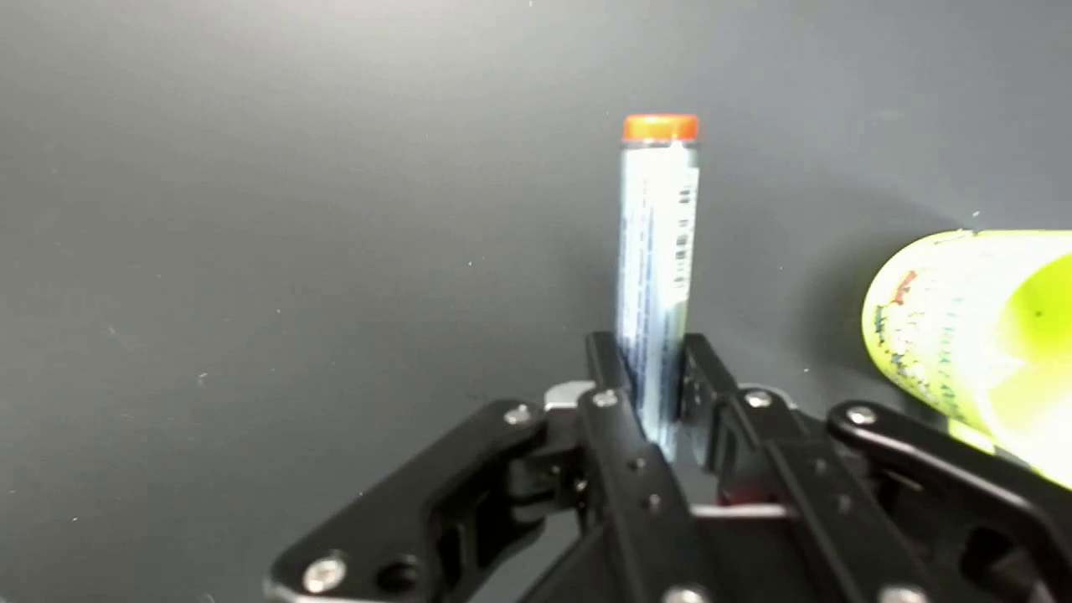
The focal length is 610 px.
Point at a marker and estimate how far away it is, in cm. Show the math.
Position in the image: (657, 259)
Edge pixels: (617, 286), (689, 288)
Span in the image = √((689 − 617)² + (288 − 286)²) = 72 px
True span ≈ 1.8 cm
Depth = focal length × true span ÷ span in the image = 610 × 1.8 ÷ 72 = 15.2 cm
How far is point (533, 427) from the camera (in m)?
0.118
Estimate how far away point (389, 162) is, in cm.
32.4
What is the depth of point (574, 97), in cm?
31.0
